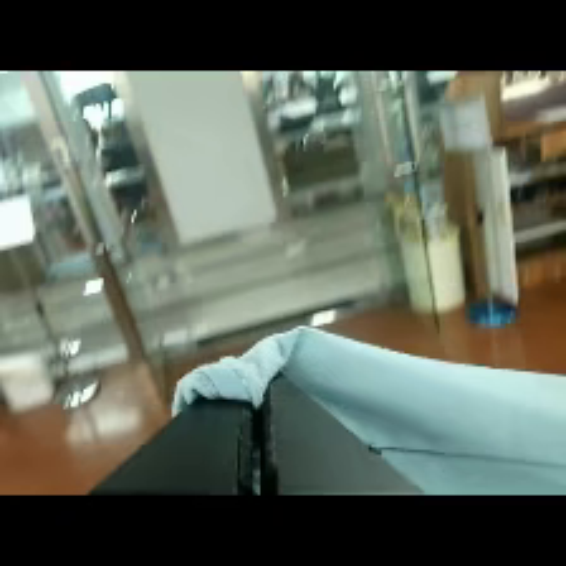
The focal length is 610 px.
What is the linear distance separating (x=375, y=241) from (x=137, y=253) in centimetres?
145.0

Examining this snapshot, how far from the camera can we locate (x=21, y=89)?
2.987 m

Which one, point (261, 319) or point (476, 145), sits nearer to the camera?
point (476, 145)

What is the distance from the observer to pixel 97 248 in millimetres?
3394

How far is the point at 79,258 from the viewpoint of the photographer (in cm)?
341.0

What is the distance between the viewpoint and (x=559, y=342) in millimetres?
3017

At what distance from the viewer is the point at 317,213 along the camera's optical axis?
143.99 inches

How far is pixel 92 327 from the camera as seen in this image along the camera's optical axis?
11.998 ft

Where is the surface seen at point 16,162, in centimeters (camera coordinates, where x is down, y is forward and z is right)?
(-67.2, 313.3, -127.7)

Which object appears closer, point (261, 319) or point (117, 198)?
point (117, 198)

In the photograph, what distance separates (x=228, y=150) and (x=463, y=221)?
1376mm

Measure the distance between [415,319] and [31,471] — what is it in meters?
2.263

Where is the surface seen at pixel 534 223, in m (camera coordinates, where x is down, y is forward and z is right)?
(-0.414, 3.613, 1.612)

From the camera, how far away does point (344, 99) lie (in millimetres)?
3379

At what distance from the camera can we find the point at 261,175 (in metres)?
3.476

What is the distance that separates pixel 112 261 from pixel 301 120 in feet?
4.364

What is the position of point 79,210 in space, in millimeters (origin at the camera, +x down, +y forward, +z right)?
(-444, 3282, -995)

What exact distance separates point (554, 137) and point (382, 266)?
1.214m

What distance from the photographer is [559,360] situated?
2.886m

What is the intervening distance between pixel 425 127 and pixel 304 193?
78.0 centimetres

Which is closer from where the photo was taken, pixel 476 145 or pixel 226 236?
pixel 476 145
